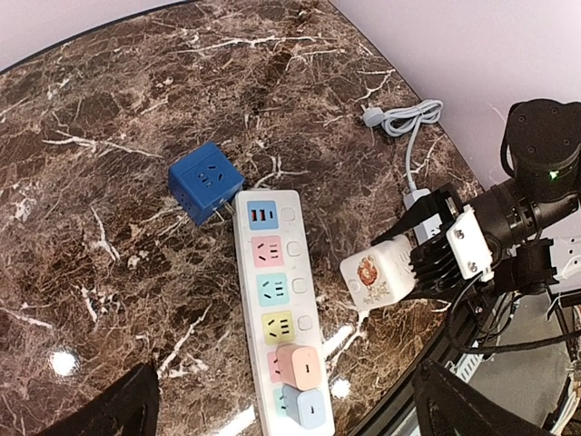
If the wrist camera were aimed at the white adapter cube at x=378, y=274, which way should it pan to aim at the power strip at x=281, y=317, right or left?
a: left b: right
Answer: a: left
To drag the white adapter cube at x=378, y=274 toward the middle of the image, which side of it do you hold, right or left?
a: left b: right
Answer: a: left
When handing tools across in bottom-to-top image order, which of the white adapter cube at x=378, y=274 or the pink plug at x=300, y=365 passes over first?
a: the white adapter cube b: the pink plug
Answer: b: the pink plug
If a horizontal line swept down the image from its top edge, which would it touch first, the white adapter cube at x=378, y=274 or the pink plug?
a: the pink plug b: the white adapter cube
Answer: b: the white adapter cube
